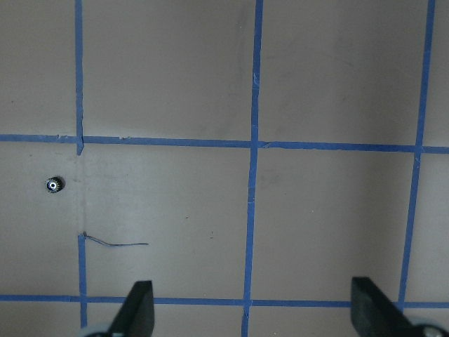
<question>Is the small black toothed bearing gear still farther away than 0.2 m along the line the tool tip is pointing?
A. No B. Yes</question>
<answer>B. Yes</answer>
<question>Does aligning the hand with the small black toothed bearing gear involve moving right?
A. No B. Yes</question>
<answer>A. No</answer>
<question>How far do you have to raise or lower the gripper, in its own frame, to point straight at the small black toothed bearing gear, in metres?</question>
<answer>Up: 0.002 m.</answer>
